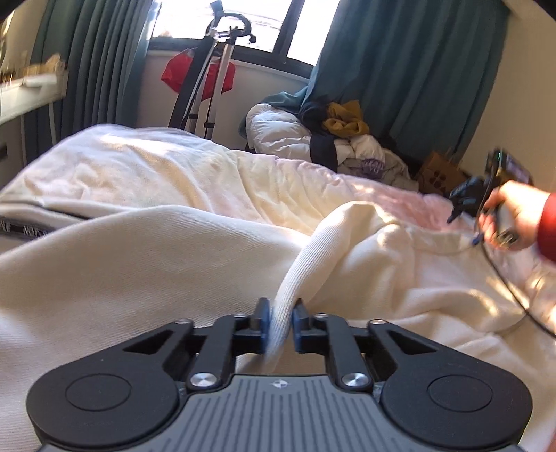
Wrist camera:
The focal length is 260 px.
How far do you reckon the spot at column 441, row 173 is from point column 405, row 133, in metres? Around 0.37 m
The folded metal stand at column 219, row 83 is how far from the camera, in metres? Around 1.01 m
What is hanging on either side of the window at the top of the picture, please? Dark teal curtains
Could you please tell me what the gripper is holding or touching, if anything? Light-colored fabric
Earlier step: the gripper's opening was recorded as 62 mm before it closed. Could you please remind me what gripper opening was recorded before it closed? The recorded gripper opening was 62 mm.
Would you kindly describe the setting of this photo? It is an indoor room with a large, rumpled sheet spread out in front of a window.
